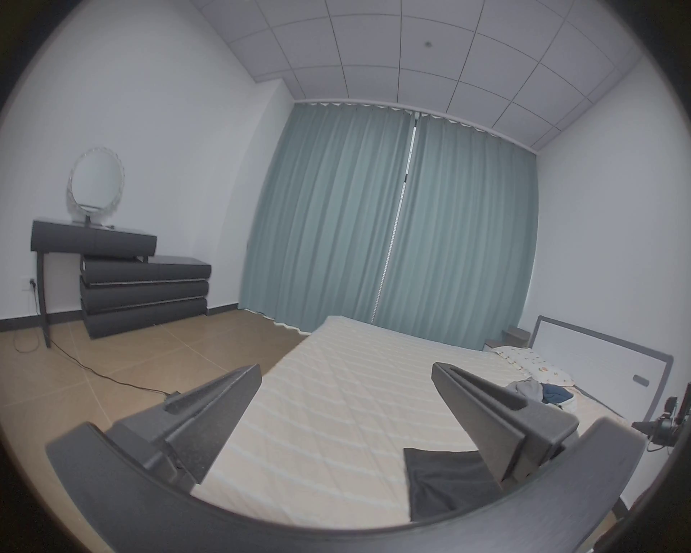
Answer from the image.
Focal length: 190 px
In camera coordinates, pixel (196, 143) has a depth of 1.3 m.
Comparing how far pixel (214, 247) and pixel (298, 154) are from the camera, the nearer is pixel (214, 247).
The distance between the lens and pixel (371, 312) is 1.9 m.
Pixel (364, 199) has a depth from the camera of 1.9 m.
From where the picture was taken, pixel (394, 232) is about 1.8 m away.
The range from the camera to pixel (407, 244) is 1.8 m.
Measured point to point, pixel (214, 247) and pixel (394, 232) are 1.9 m apart.
